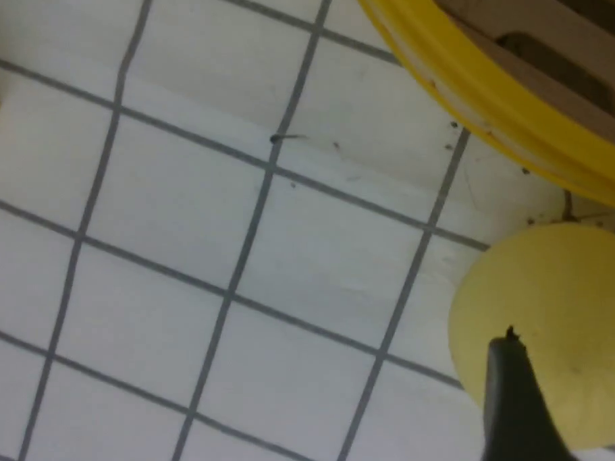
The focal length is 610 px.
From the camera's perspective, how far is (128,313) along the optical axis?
201 mm

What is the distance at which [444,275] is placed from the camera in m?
0.17

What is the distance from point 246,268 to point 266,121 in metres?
0.04

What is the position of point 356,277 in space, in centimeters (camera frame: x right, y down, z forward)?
(1.4, 1.4, 18.1)

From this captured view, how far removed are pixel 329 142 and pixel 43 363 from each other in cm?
12.1

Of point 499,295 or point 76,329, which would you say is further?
point 76,329

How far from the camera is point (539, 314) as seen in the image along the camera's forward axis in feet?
0.46

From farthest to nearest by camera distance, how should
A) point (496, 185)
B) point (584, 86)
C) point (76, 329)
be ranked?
1. point (76, 329)
2. point (496, 185)
3. point (584, 86)

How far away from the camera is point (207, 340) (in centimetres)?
19.6

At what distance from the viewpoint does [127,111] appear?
0.627ft

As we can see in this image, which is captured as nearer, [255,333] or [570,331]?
[570,331]

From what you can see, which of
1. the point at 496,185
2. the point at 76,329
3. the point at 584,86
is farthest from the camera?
the point at 76,329

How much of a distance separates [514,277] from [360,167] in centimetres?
5.6

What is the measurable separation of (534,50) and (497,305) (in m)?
0.06

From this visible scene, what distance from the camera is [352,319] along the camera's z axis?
0.18 metres

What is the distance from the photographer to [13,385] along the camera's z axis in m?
0.21

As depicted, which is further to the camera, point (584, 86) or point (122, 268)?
point (122, 268)

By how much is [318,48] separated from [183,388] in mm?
114

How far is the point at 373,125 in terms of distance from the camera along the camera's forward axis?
174mm

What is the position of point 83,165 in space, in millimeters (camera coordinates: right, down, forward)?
(-69, -20, 197)

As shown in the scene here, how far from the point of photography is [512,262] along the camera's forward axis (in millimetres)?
145

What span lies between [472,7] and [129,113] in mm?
107

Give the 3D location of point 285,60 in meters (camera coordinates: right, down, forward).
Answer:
(-0.006, -0.049, 0.177)
